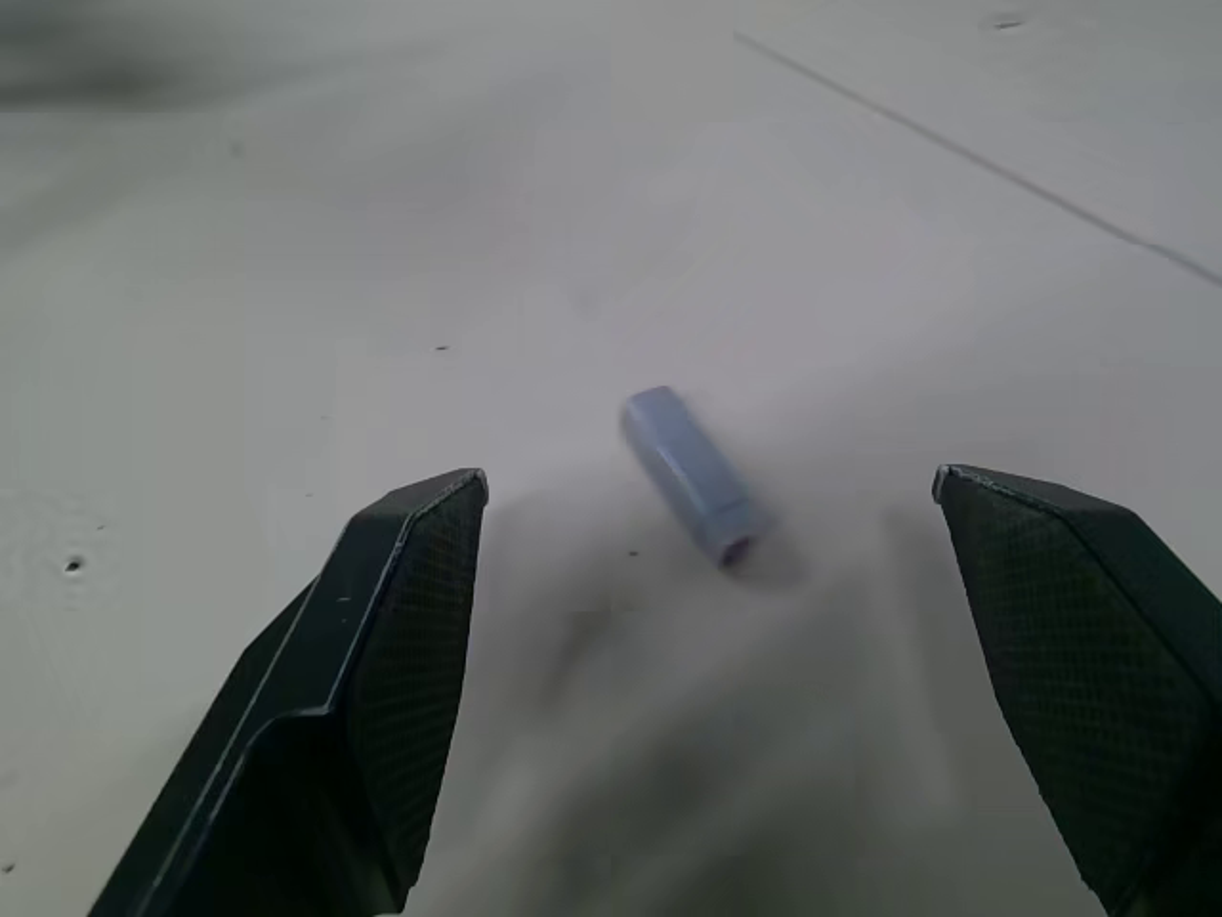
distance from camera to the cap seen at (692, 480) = 12.2 cm
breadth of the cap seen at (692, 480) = 1.2 cm
